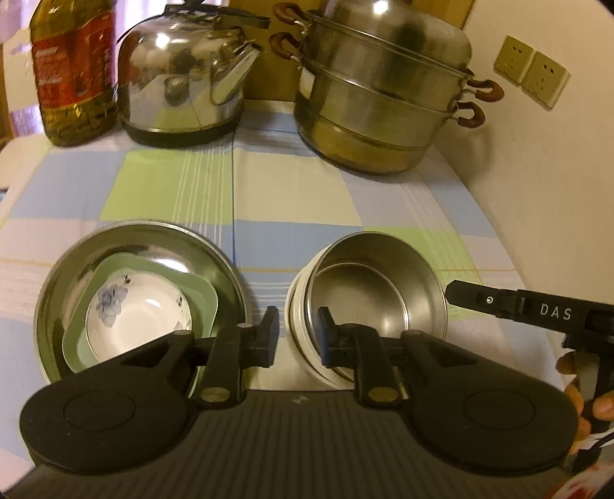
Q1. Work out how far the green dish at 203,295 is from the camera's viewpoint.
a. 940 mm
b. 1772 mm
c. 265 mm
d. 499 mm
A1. c.

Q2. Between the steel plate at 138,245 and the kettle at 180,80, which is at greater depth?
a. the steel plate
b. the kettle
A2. b.

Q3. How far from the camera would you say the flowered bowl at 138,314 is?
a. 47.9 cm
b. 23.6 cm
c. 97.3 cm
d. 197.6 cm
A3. b.

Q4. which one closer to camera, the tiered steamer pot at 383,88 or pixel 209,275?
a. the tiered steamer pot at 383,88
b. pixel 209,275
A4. b.

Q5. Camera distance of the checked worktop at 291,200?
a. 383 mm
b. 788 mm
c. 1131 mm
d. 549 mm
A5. a.

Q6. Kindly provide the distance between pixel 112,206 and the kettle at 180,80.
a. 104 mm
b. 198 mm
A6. b.

